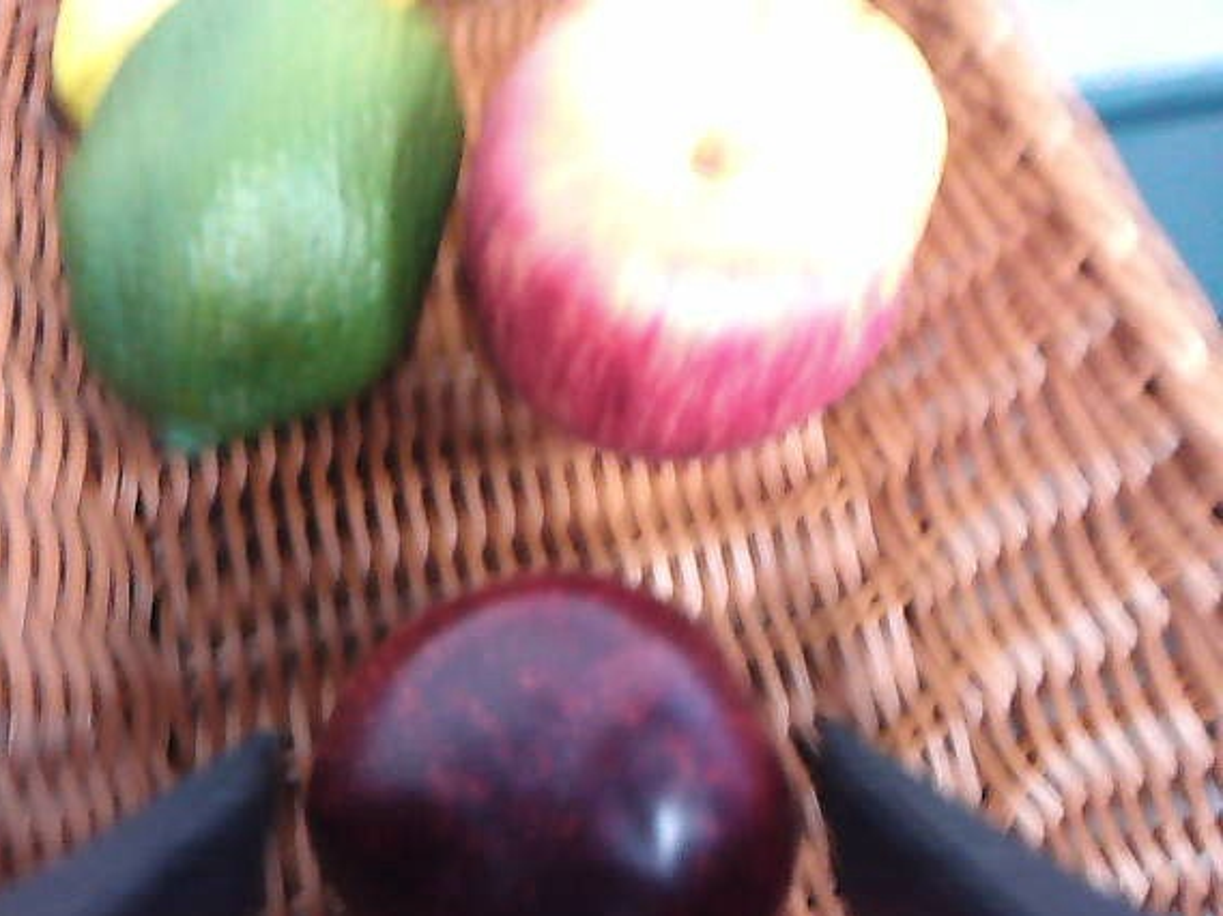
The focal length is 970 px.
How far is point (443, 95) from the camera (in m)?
0.155
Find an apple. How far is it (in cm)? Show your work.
Location: (708, 216)
Edges: (463, 229), (923, 229)
Size in pixels = 923 − 463 = 460 px
True size ≈ 6.3 cm
Depth = focal length × true size ÷ size in pixels = 970 × 6.3 ÷ 460 = 13.3 cm
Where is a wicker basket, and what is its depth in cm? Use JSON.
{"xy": [1052, 560], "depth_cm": 15.6}
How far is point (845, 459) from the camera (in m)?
0.186
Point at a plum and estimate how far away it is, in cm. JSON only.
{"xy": [555, 803], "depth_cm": 10.3}
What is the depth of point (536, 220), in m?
0.130
